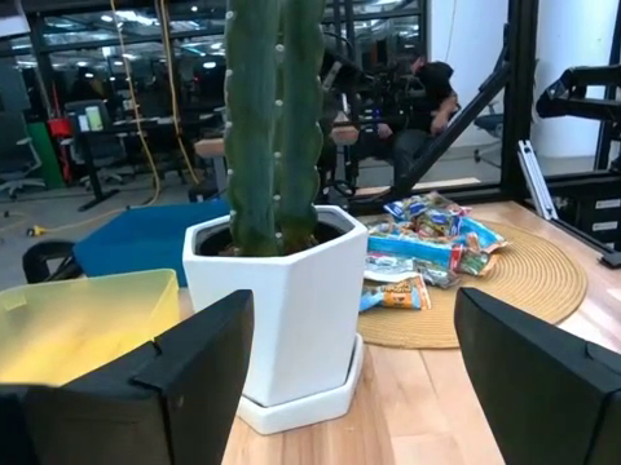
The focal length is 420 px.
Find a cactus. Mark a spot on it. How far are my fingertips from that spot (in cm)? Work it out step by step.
Where the fingertips would meet: pixel (358, 309), depth ≈ 11.0 cm
Cactus: pixel (255, 185), depth ≈ 28.9 cm
Forward = object depth − fingertip depth = 28.9 − 11.0 = 17.9 cm
Right of the fingertips ≈ -5.4 cm
Down from the fingertips ≈ -5.4 cm
Distance = √(forward² + right² + down²) = √(17.9² + (-5.4)² + (-5.4)²) = 19.5 cm
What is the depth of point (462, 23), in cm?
416.2
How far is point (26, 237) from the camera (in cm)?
356.7
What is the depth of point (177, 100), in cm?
424.7
